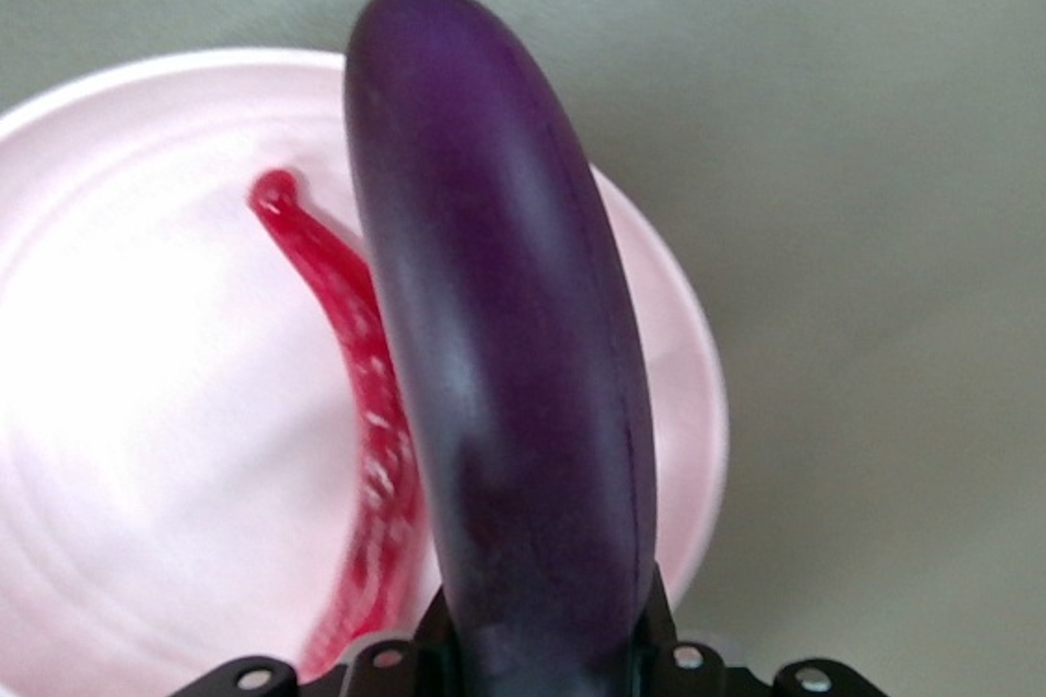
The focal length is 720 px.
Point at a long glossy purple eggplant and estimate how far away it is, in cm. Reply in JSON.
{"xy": [501, 282], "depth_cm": 9.6}
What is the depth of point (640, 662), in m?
0.119
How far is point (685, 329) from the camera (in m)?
0.171
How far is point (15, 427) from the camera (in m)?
0.169
